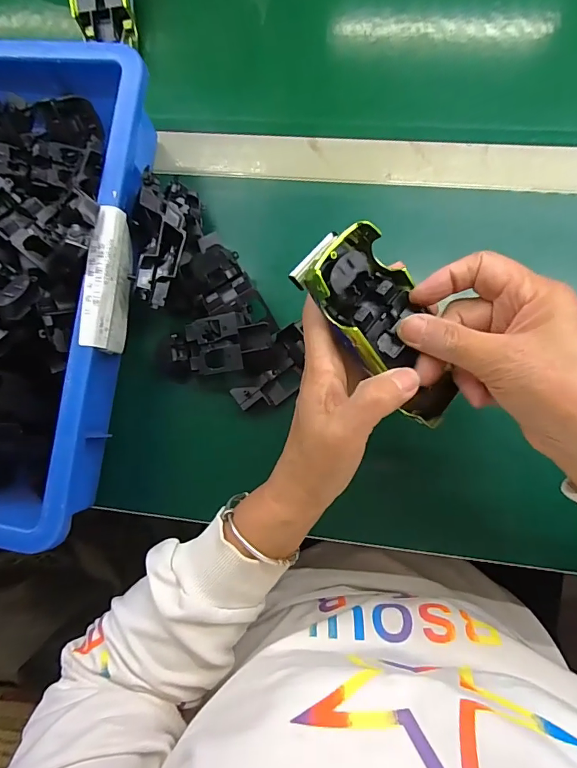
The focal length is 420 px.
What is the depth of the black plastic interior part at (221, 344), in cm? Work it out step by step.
Opposite edges: (169, 351), (274, 336)
Physical size ~ 8.4 cm
Apparent size = sqrt((274 - 169)**2 + (351 - 336)**2) = 106 px
Distance = focal length * physical size / apparent size = 420 * 8.4 / 106 = 33.3 cm
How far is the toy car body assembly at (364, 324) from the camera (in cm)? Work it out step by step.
Opposite edges: (321, 240), (455, 398)
Physical size ~ 12.7 cm
Apparent size = sqrt((455 - 321)**2 + (398 - 240)**2) = 207 px
Distance = focal length * physical size / apparent size = 420 * 12.7 / 207 = 25.8 cm
